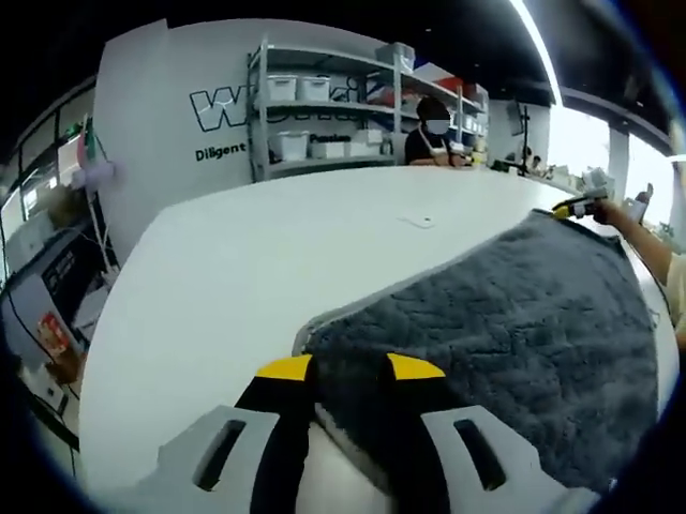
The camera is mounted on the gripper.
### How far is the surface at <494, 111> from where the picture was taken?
4131 mm

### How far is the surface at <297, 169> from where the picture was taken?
2432 mm

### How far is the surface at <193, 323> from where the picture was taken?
156 mm

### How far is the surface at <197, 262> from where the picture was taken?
246 mm

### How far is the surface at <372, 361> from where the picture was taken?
117 mm

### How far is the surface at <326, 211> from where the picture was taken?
403 mm

